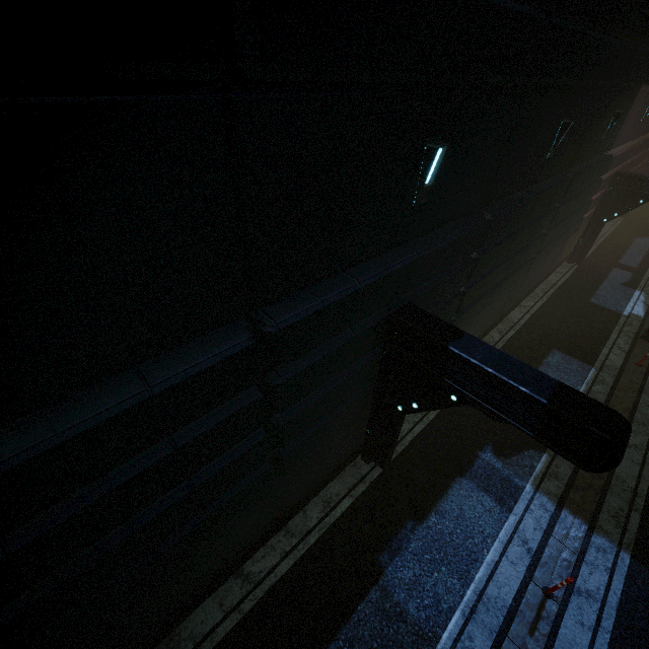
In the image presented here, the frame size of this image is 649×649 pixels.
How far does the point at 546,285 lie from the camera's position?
16672 millimetres

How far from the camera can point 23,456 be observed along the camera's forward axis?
2.56m

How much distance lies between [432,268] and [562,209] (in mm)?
8920

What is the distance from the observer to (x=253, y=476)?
5324 mm

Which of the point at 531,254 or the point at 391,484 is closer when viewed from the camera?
the point at 391,484

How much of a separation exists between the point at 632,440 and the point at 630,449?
426 mm

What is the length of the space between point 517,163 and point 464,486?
7.90 m

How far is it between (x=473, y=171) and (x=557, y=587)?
8.25 m

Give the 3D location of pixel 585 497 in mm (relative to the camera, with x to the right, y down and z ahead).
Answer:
(6670, 4417, 8289)

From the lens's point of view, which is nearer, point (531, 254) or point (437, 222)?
point (437, 222)

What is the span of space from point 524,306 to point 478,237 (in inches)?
392

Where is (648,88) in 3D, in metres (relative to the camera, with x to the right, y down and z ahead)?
(12.93, -9.41, 12.95)

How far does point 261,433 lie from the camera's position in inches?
193

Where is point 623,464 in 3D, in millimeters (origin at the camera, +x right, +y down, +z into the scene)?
(8348, 3926, 9070)

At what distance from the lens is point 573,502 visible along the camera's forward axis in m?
8.18

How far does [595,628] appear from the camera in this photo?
6.34 metres

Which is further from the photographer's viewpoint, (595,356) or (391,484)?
(595,356)

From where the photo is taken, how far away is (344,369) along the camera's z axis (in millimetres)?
5684

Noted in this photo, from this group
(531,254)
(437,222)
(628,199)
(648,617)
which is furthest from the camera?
(628,199)

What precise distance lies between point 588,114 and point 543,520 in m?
10.9

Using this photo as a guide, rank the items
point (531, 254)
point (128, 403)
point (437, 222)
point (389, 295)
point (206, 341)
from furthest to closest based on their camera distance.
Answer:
point (531, 254) > point (437, 222) > point (389, 295) > point (206, 341) > point (128, 403)

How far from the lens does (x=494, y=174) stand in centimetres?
666

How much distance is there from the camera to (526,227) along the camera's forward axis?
31.2 ft
